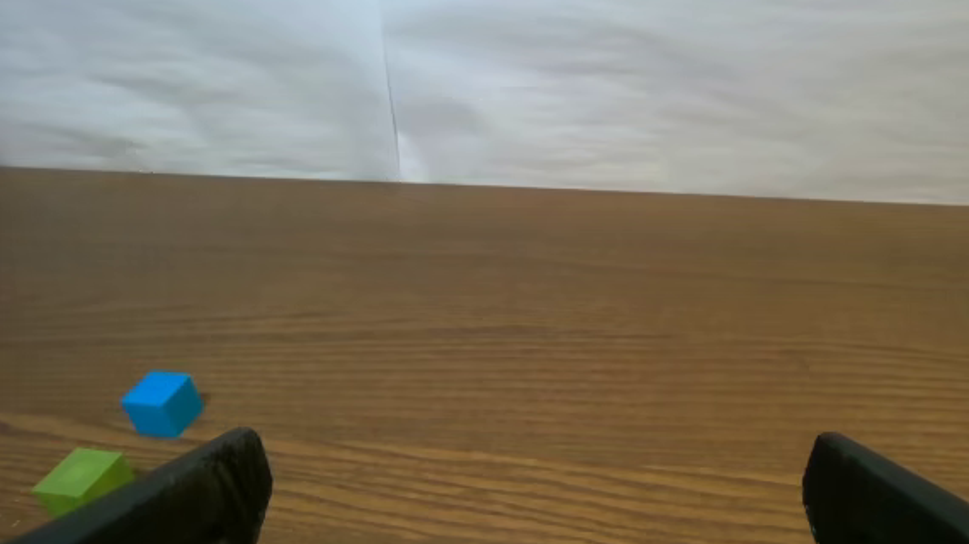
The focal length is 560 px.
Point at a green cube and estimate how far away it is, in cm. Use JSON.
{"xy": [92, 471], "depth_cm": 27.2}
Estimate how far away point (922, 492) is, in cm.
7.4
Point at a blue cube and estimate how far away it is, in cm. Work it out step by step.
Position in the image: (160, 403)
Edge pixels: (138, 430), (189, 378)
Apparent size = sqrt((189 - 138)^2 + (430 - 378)^2) = 73 px
True size ≈ 4.0 cm
Distance from the camera = focal length * true size / apparent size = 560 * 4.0 / 73 = 30.7 cm
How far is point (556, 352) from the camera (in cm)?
39.3
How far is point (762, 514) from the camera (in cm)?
28.2
